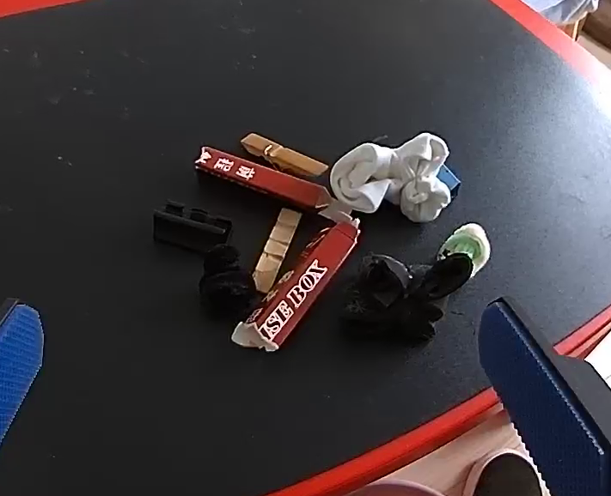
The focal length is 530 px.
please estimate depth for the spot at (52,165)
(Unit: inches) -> Its depth is about 11.9in.
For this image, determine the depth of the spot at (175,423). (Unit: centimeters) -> Its depth is about 22.6cm.
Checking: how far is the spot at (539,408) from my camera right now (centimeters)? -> About 8.6cm from the camera.
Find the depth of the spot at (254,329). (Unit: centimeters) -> 24.6cm from the camera.
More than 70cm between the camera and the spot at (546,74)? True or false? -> false
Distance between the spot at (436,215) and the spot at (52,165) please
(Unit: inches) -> The distance is about 9.4in.
